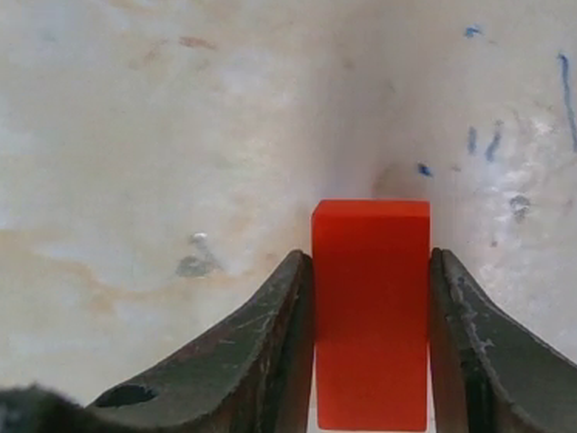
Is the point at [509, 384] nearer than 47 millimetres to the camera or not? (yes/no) No
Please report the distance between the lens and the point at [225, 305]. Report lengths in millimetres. 180 millimetres
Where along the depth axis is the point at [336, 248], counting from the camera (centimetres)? 14.1 centimetres
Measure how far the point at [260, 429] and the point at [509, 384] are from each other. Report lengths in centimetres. 2.9 centimetres
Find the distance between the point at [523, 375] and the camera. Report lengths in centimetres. 7.9 centimetres
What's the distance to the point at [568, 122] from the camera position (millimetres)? 155 millimetres
